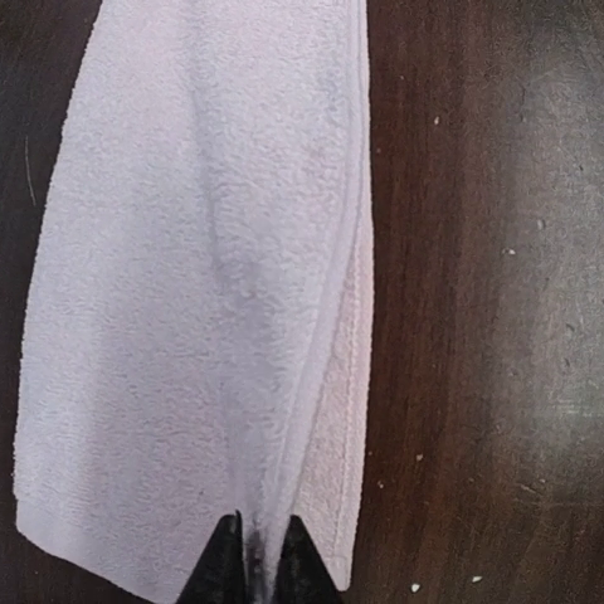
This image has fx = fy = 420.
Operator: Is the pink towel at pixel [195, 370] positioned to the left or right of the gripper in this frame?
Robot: Left.
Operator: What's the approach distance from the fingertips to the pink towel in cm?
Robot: 7.2 centimeters.
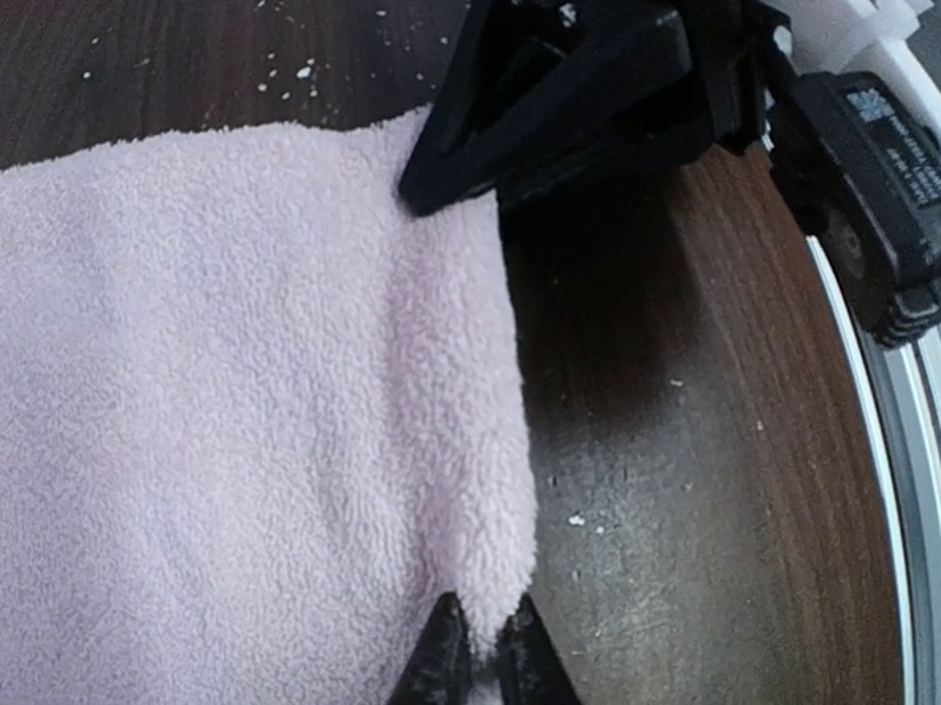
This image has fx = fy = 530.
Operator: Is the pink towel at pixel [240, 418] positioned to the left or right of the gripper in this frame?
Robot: Left.
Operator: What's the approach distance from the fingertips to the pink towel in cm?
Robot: 3.5 centimeters.
